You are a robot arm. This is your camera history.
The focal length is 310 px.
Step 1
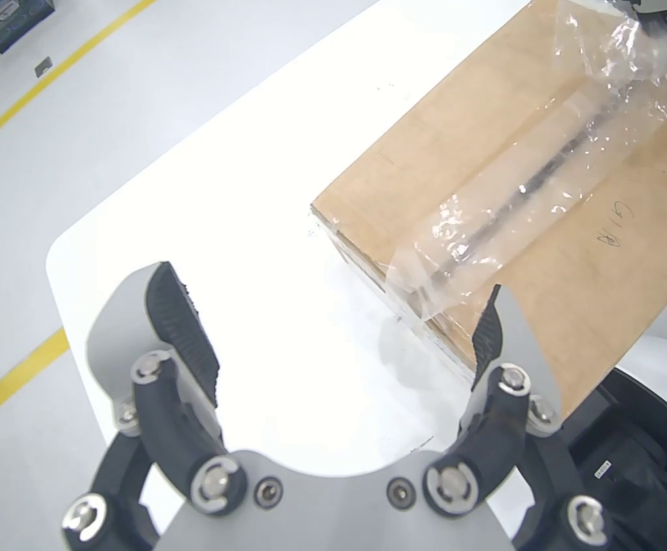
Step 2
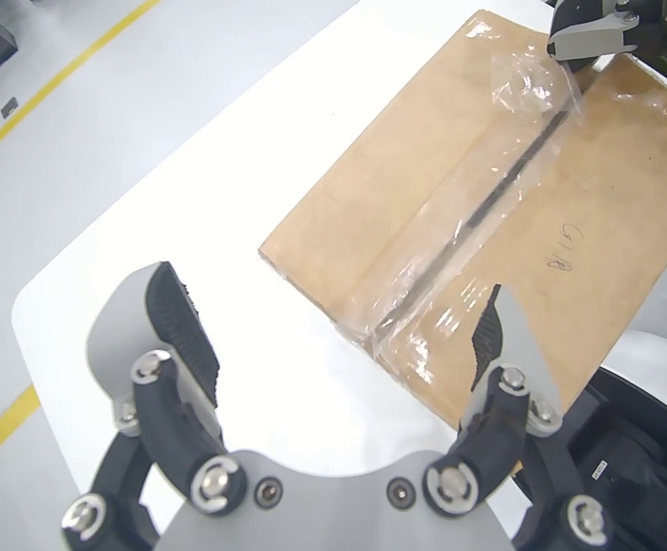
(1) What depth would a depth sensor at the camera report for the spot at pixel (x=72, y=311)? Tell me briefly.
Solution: The spot at pixel (x=72, y=311) sits about 47.8 cm away.
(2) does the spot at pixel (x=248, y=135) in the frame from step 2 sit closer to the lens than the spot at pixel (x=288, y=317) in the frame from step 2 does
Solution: No.
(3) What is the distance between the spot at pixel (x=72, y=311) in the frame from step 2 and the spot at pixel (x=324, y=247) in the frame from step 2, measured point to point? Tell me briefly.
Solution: ~47.1 cm
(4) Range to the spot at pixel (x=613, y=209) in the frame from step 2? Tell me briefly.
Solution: 21.3 cm or so.
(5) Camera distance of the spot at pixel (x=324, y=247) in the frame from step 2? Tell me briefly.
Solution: Close to 24.7 cm.
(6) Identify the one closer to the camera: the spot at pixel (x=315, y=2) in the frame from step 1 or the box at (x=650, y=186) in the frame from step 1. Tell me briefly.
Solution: The nearer one is the box at (x=650, y=186) in the frame from step 1.
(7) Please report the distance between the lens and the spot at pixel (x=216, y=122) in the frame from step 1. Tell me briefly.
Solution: Roughly 52.2 cm.
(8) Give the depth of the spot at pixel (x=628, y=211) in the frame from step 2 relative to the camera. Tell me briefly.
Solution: It's roughly 21.1 cm from the lens.
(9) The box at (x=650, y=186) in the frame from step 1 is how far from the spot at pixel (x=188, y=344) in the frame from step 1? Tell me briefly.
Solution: Roughly 32.0 cm in a straight line.
